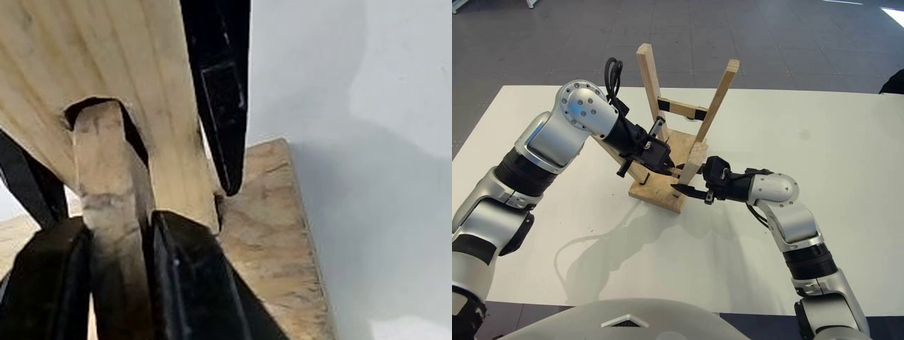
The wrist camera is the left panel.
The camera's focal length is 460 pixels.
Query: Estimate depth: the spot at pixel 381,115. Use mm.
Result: 194 millimetres
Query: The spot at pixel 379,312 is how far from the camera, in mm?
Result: 184 millimetres
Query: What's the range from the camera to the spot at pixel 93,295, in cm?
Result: 8.4 centimetres
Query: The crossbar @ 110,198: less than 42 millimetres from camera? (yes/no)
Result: No
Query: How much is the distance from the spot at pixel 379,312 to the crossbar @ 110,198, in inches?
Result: 5.2 inches
